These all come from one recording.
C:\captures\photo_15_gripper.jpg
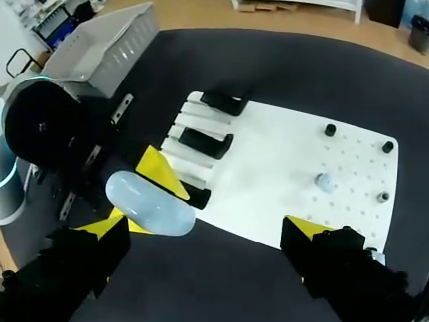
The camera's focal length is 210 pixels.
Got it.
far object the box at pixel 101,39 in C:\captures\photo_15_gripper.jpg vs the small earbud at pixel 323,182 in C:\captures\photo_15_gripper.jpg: box
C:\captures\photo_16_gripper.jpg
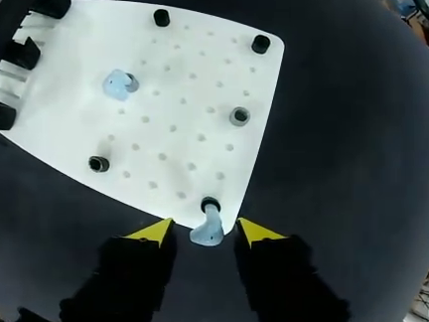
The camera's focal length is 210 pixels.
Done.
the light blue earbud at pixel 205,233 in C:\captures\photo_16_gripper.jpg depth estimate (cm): 10.5
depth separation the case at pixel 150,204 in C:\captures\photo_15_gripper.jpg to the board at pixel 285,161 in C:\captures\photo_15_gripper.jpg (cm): 11.7
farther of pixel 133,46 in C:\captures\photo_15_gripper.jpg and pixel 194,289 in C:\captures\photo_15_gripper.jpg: pixel 133,46 in C:\captures\photo_15_gripper.jpg
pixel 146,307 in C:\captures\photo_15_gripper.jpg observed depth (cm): 20.5
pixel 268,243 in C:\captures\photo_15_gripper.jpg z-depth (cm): 19.8
